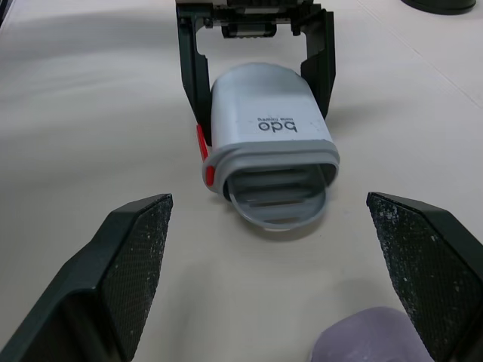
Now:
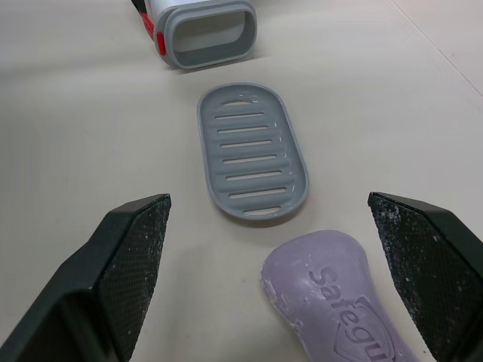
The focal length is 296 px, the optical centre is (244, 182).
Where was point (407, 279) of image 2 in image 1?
on the gripper
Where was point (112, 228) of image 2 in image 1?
on the gripper
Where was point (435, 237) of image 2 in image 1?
on the gripper
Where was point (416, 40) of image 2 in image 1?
[438, 82]
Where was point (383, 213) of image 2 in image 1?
on the gripper
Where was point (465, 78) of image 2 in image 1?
out of view
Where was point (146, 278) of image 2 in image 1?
on the gripper
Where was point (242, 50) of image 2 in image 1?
hidden
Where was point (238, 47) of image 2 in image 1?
hidden
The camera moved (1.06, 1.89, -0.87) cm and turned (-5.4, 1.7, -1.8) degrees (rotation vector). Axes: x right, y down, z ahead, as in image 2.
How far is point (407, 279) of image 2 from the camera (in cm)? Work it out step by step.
Same point in image 1: it moves with the camera, so can't triangulate
Estimated depth ≈ 8.1 cm
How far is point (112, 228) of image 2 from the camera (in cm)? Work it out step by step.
Same point in image 1: it moves with the camera, so can't triangulate
Estimated depth ≈ 6.8 cm
